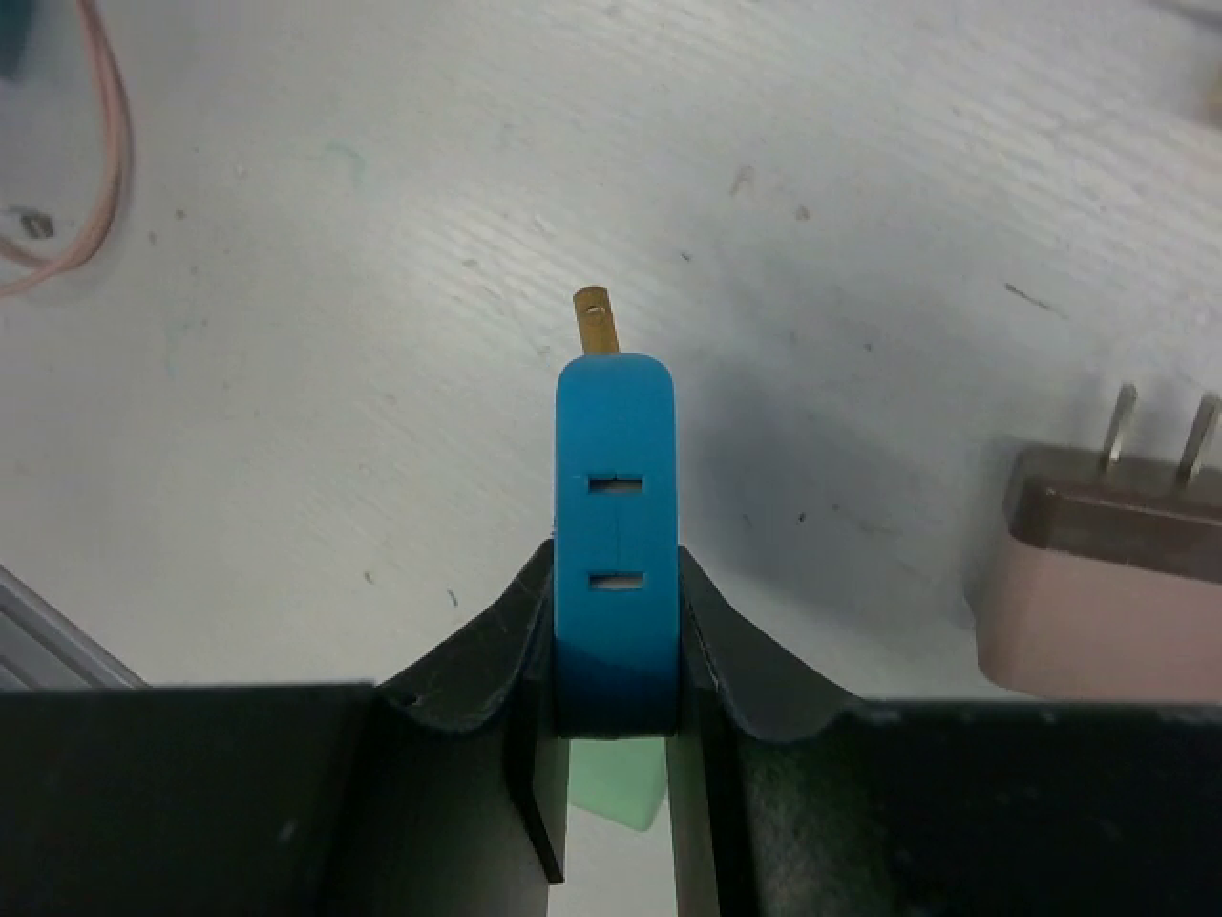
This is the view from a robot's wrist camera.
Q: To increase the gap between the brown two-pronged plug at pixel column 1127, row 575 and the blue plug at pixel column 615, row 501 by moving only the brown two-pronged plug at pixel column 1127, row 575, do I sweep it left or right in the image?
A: Right.
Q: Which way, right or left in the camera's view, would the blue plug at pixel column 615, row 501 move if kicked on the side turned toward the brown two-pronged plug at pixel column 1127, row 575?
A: Left.
